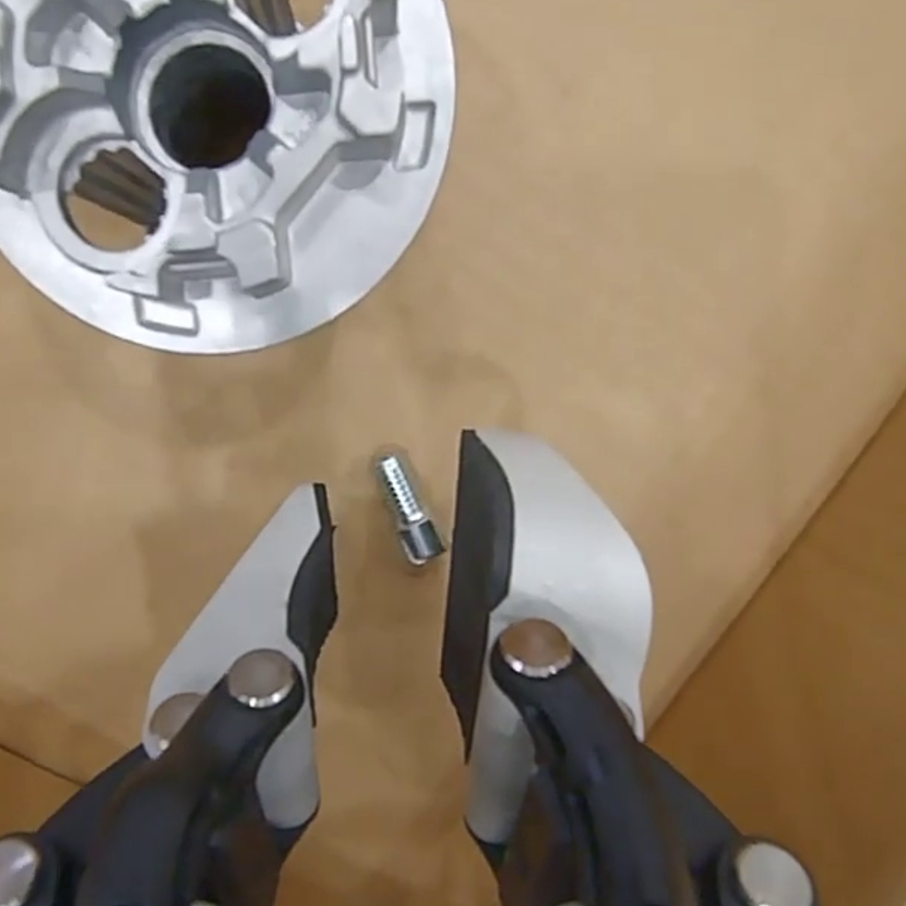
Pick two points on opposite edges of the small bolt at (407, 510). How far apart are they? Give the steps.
True size ≈ 2.3 cm
Edge pixels: (382, 453), (430, 561)
Apparent size = √((430 − 382)² + (561 − 453)²) = 118 px
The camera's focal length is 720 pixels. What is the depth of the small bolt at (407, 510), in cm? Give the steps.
Depth = focal length × true size ÷ apparent size = 720 × 2.3 ÷ 118 = 14.0 cm
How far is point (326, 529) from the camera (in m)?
0.114
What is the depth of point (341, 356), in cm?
13.9
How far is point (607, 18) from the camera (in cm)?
12.5
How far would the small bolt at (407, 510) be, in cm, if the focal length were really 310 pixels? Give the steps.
Depth = focal length × true size ÷ apparent size = 310 × 2.3 ÷ 118 = 6.0 cm
